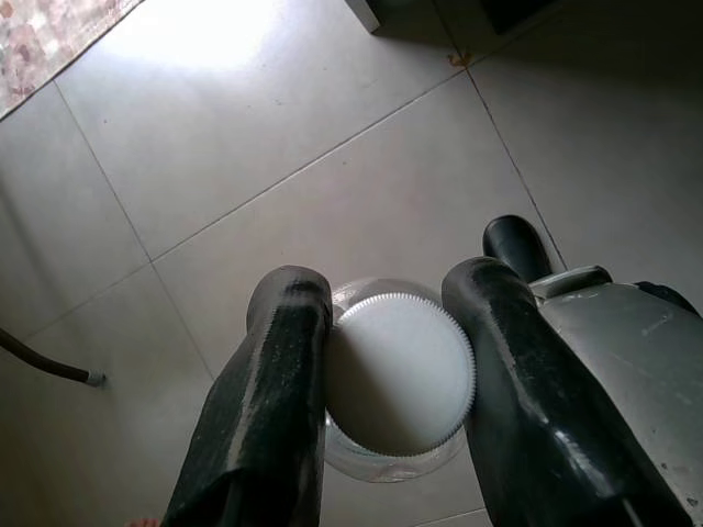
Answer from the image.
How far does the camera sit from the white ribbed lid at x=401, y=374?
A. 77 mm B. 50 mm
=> A
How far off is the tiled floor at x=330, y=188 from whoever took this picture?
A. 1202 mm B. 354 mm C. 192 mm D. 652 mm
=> D
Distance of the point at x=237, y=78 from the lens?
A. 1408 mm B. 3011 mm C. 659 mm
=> C
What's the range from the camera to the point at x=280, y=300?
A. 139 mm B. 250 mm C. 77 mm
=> C
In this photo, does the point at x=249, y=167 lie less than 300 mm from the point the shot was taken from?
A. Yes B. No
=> B
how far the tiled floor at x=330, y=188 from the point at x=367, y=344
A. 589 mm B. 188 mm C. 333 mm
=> A
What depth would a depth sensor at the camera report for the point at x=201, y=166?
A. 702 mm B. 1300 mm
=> A
